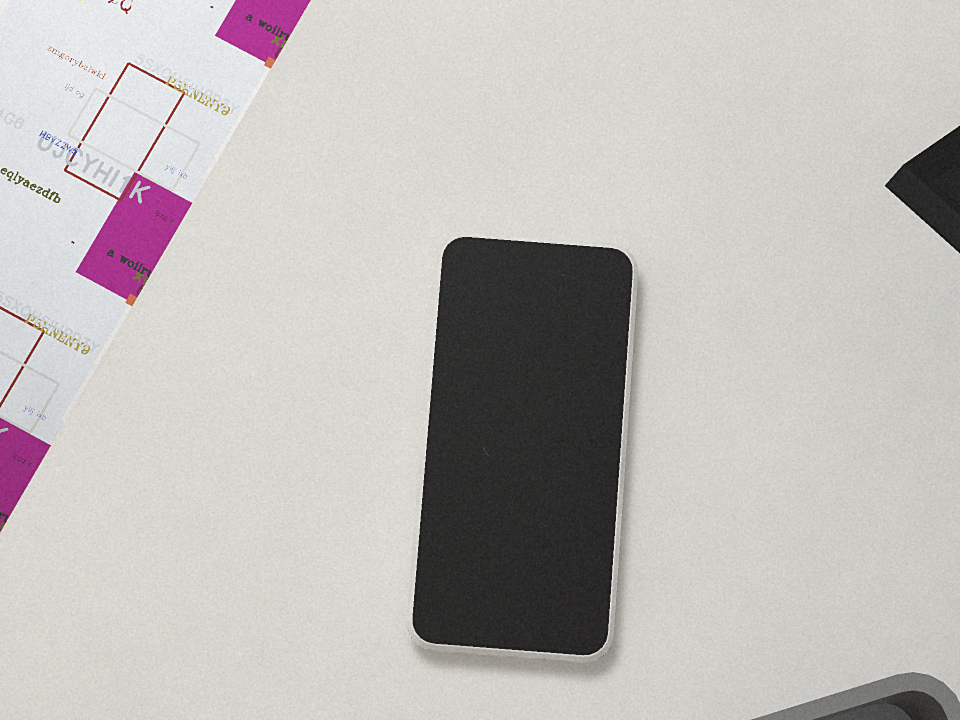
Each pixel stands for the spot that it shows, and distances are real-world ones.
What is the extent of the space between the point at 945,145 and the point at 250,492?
0.906 ft

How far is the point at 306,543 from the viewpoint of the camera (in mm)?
903

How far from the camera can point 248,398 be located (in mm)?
913

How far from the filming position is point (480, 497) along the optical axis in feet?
2.95

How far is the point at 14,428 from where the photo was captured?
158.5 centimetres

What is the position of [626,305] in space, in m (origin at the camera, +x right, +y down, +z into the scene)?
(0.050, -0.019, 0.911)

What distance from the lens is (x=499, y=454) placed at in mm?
901

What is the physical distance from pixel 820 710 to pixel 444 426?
0.541 feet

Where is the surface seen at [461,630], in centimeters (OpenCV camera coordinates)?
(-0.6, 9.1, 88.9)

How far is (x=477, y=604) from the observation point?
89.1 centimetres

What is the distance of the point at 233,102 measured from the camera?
1.62 meters

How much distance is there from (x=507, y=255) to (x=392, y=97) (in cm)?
7.2

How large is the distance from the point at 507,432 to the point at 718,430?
0.07m

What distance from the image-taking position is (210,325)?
918 millimetres

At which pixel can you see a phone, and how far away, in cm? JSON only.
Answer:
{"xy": [523, 448], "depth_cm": 90.2}
